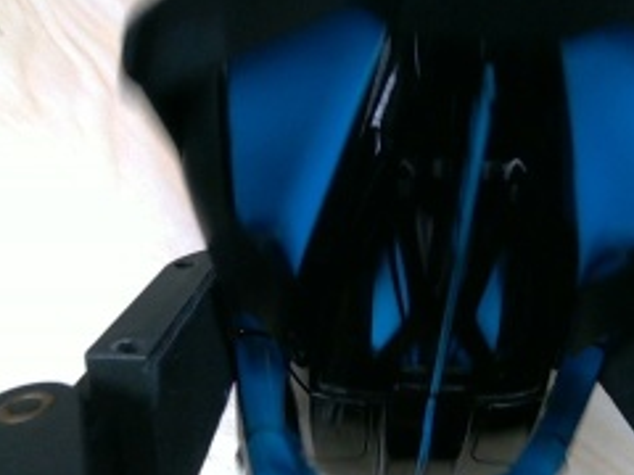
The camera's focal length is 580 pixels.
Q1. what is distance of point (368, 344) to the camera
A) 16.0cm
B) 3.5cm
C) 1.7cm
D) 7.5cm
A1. D) 7.5cm

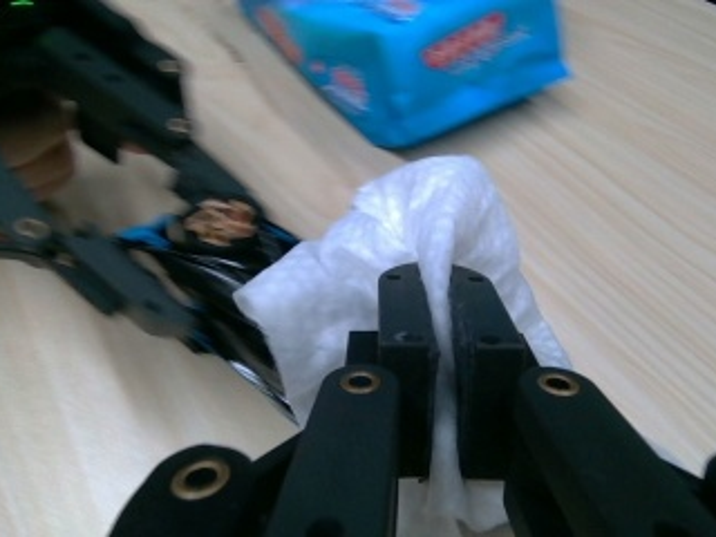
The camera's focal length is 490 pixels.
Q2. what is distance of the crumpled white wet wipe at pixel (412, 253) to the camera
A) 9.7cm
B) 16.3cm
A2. A) 9.7cm

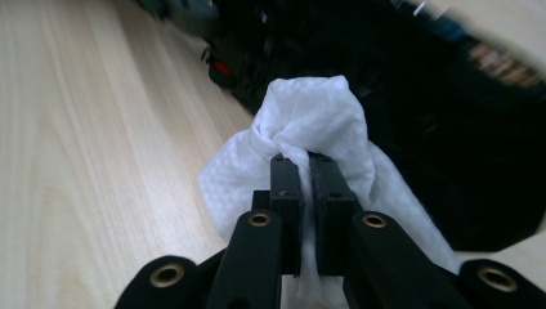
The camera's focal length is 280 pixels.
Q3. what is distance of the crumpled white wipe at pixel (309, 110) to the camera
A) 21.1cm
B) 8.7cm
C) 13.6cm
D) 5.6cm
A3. B) 8.7cm

